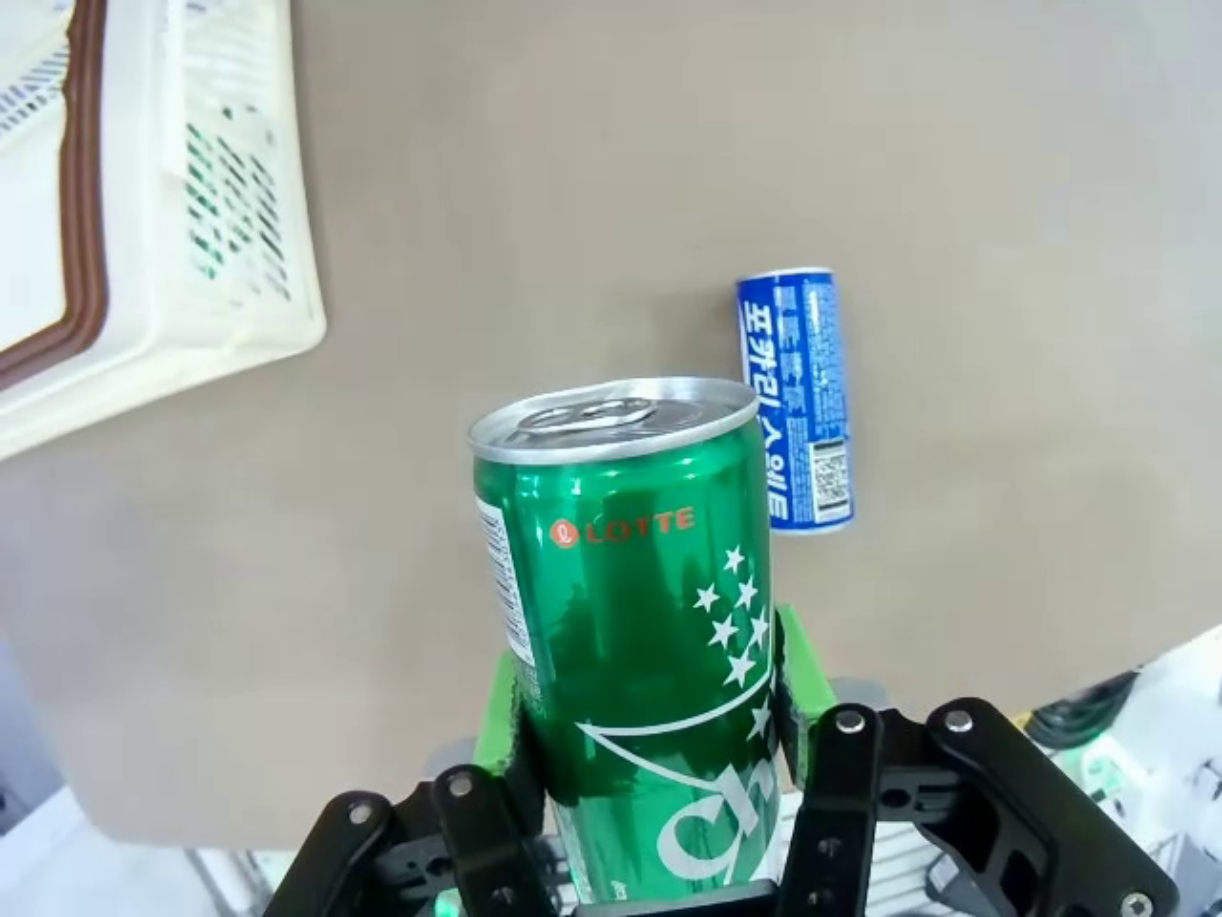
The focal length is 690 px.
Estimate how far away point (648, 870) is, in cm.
12.0
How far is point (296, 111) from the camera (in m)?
0.352
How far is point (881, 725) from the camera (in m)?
0.099
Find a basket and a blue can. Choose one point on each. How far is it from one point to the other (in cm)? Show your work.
Basket: pixel (159, 253), depth ≈ 21.1 cm
Blue can: pixel (787, 306), depth ≈ 32.1 cm
Gap across the image ≈ 25.3 cm
Depth gap = 32.1 - 21.1 = 11.0 cm
Distance = √(gap across the image² + depth gap²) = √(25.3² + 11.0²) = 27.6 cm
